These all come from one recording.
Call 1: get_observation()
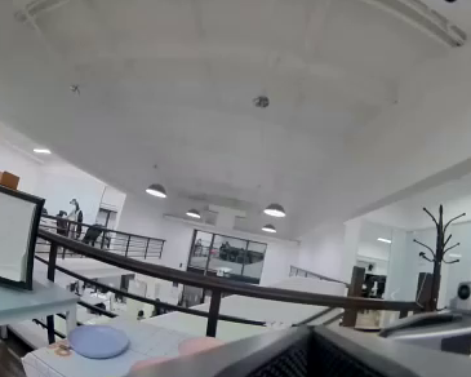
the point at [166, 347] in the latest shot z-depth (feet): 2
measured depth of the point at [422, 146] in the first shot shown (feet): 4
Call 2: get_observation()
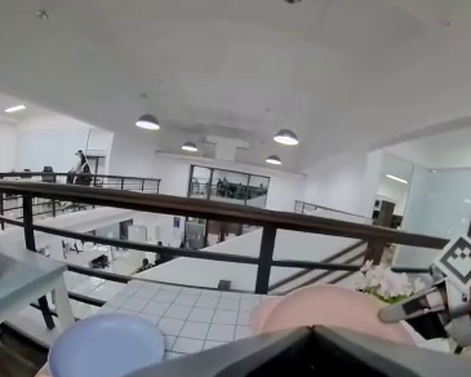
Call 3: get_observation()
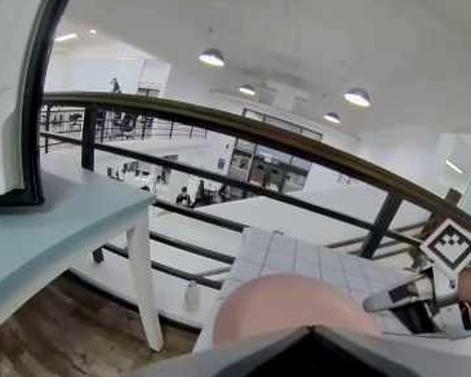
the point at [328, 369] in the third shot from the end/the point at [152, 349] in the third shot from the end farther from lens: point at [152, 349] in the third shot from the end
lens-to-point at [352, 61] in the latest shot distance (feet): 11
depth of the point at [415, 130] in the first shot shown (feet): 5
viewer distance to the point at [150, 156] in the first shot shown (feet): 19
